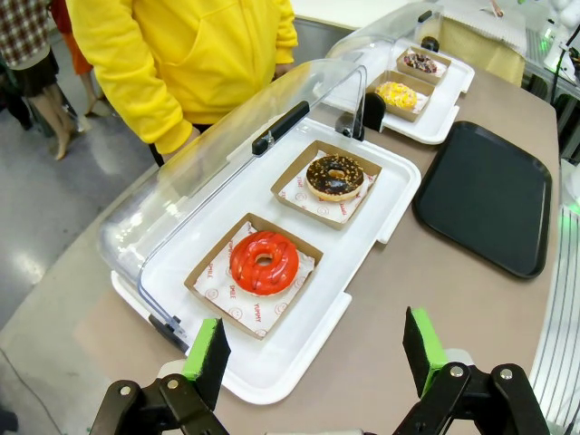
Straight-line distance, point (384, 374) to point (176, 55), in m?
0.625 metres.

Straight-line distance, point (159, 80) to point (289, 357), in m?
0.511 metres.

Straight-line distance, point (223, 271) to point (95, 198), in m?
1.734 metres.

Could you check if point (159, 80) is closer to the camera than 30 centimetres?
No.

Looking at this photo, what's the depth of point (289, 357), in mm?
382 millimetres.

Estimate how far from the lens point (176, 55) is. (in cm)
53.6 centimetres.

